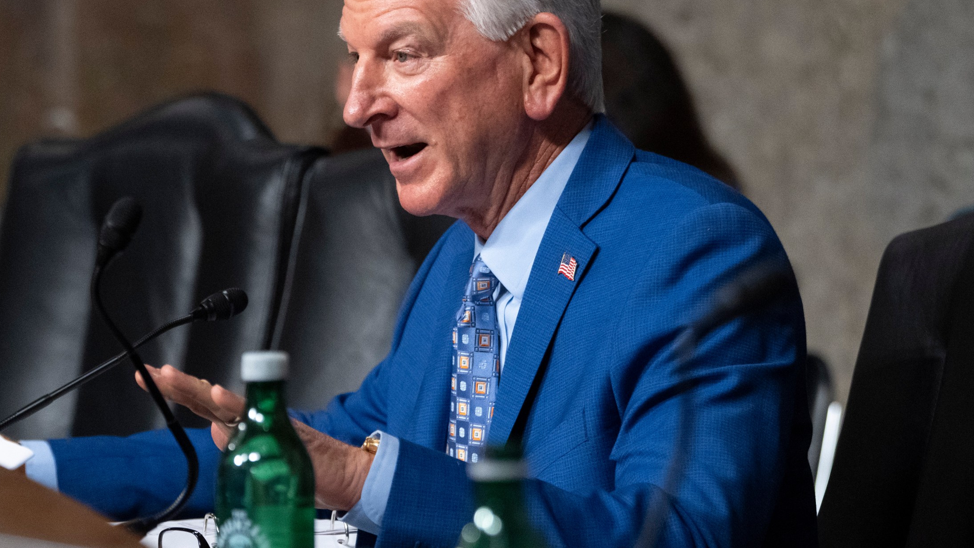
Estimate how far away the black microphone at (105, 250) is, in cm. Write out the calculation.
Edges: (118, 199), (165, 519)
Physical span across the view ~ 23.1 cm
Apparent span = sqrt((165 - 118)**2 + (519 - 199)**2) = 323 px
Focal length ~ 5830 px
Depth = focal length * physical span / apparent span = 5830 * 23.1 / 323 = 416.9 cm
